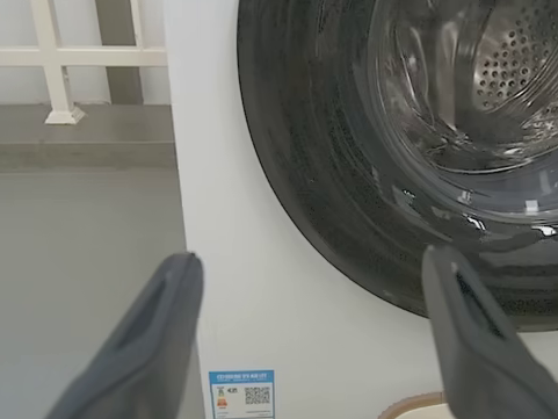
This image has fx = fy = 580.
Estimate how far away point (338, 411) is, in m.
0.597
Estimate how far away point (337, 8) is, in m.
0.395
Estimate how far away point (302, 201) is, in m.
0.438
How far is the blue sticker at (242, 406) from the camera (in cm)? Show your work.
Physical span ≈ 6.2 cm
Edge pixels: (211, 406), (274, 406)
Apparent span = 274 - 211 = 63 px
Distance from the camera = focal length · physical span / apparent span = 580 · 6.2 / 63 = 57.1 cm
